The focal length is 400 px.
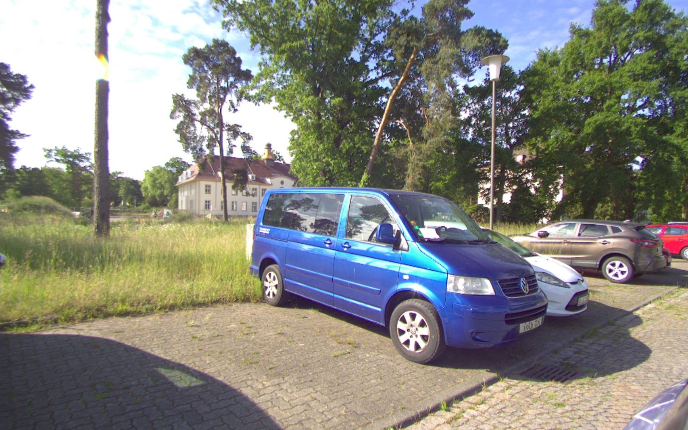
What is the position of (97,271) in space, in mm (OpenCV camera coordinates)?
(-4806, 1056, 7593)

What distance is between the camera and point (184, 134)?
46215mm

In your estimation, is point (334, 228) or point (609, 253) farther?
point (609, 253)

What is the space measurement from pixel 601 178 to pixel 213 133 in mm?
43312

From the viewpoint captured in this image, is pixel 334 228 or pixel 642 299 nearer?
pixel 334 228

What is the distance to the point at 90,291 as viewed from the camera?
5836mm

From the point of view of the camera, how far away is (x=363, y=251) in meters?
5.11

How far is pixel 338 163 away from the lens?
1432 inches

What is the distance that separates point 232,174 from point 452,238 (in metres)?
45.5

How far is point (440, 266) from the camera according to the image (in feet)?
13.9

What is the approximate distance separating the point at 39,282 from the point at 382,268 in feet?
17.7

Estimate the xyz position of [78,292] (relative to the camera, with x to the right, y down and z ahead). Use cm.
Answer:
(-387, 108, 564)

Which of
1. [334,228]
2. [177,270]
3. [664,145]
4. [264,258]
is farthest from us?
[664,145]

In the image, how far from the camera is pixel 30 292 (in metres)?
5.82

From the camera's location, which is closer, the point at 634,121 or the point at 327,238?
the point at 327,238

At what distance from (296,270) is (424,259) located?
2371mm

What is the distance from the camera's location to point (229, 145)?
49518mm

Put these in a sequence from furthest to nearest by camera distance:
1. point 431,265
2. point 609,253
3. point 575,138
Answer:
1. point 575,138
2. point 609,253
3. point 431,265

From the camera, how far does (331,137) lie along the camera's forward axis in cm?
3606

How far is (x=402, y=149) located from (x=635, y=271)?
82.4ft

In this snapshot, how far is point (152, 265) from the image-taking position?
7.34 meters

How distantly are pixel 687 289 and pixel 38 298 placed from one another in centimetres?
1353

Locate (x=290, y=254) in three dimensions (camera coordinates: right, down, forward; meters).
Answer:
(-0.84, 0.59, 6.23)
